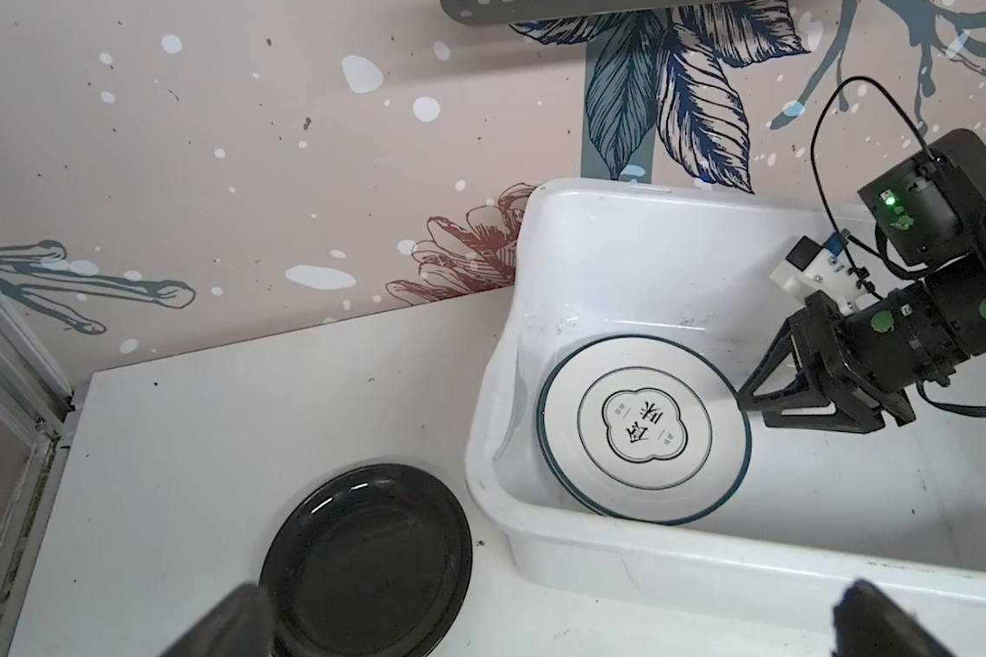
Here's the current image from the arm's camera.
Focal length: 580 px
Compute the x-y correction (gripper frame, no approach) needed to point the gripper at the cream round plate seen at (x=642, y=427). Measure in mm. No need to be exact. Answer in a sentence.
Move the gripper 87 mm to the right and 255 mm down.
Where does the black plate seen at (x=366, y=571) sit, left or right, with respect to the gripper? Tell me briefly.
It's left for the black plate seen at (x=366, y=571).
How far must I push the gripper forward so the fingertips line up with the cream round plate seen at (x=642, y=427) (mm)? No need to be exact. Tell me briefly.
Approx. 343 mm.
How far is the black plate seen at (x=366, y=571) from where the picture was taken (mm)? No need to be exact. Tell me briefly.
Its depth is about 431 mm.
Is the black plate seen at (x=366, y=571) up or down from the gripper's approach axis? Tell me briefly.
Move down.
